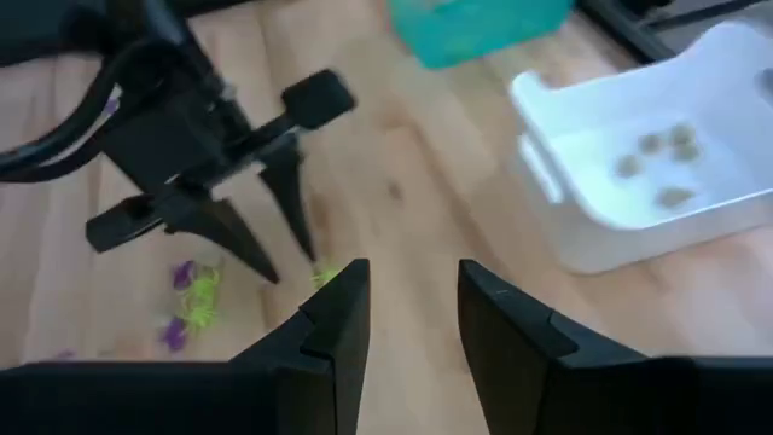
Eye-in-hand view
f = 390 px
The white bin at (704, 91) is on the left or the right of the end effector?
right
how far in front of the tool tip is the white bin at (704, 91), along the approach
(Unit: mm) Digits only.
243
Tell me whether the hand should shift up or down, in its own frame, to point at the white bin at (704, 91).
up
